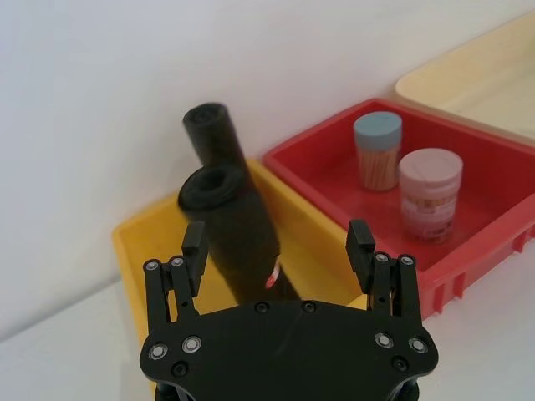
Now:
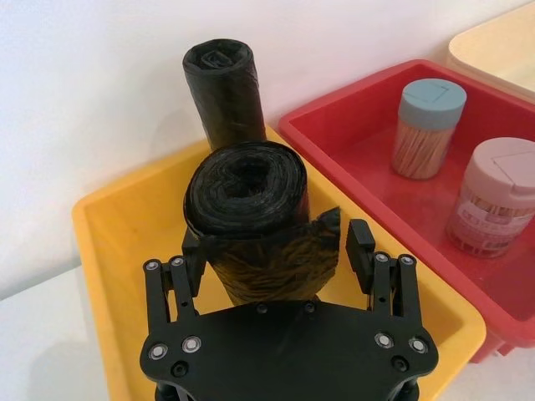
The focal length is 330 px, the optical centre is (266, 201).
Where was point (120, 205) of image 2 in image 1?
[147, 229]
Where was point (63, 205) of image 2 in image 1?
[104, 233]
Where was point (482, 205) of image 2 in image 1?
[413, 201]
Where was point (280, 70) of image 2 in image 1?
[261, 118]
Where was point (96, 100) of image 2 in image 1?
[127, 152]
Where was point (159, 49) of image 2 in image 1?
[169, 113]
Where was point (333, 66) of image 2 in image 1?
[304, 110]
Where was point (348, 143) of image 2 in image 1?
[325, 169]
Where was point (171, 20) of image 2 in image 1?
[177, 93]
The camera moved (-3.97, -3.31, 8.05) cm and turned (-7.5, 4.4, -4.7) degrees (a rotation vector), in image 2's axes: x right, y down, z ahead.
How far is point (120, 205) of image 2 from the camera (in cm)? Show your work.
Same point in image 1: (147, 229)
Lens distortion: small
Corrected for the turn = (147, 229) rotated by (7.5, -4.4, 4.7) degrees = (117, 175)
Parallax in y = 175 - 205 = -30 px
Pixels from centre = 175 - 201 = -26 px
Depth = (focal length * move down - pixels from centre * move ahead) / parallax = (330 * (-3.31) - (-26) * 8.05) / (-30) = (-1092.3 - (-209.3)) / (-30) = -883 / (-30) = 29.4 cm
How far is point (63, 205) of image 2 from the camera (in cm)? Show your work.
Same point in image 1: (104, 233)
Lens distortion: small
Corrected for the turn = (104, 233) rotated by (7.5, -4.4, 4.7) degrees = (71, 175)
Parallax in y = 175 - 205 = -30 px
Pixels from centre = 175 - 201 = -26 px
Depth = (focal length * move down - pixels from centre * move ahead) / parallax = (330 * (-3.31) - (-26) * 8.05) / (-30) = (-1092.3 - (-209.3)) / (-30) = -883 / (-30) = 29.4 cm
